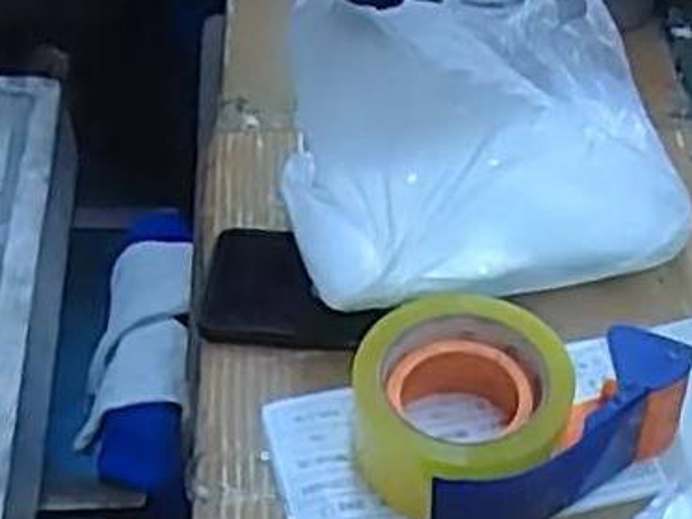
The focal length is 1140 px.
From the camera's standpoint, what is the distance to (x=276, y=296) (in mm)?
625

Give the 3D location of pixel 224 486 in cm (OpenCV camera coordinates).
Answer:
(-5.8, 10.9, 55.1)

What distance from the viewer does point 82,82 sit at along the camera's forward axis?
1476mm

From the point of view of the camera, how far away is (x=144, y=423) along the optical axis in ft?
2.992

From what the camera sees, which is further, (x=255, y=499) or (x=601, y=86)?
(x=601, y=86)

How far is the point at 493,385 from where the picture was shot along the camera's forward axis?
1.863ft

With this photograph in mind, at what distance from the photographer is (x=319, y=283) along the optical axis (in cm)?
60.6

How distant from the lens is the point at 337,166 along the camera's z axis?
1.919ft

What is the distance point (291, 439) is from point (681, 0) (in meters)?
0.451

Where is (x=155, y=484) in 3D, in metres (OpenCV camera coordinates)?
(-0.143, 0.170, 0.873)

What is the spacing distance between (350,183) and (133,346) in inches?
18.07

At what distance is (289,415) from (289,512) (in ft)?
0.189

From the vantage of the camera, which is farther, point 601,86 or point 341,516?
point 601,86

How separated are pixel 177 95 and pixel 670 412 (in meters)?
0.967

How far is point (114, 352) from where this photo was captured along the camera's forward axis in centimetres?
99.9

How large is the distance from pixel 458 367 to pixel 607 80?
21.2 cm

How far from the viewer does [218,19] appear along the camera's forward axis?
0.888 metres

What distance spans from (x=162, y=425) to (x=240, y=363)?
322mm

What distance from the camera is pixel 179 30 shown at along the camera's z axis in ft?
4.292

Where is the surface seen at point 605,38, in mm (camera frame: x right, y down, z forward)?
(154, -130, 680)
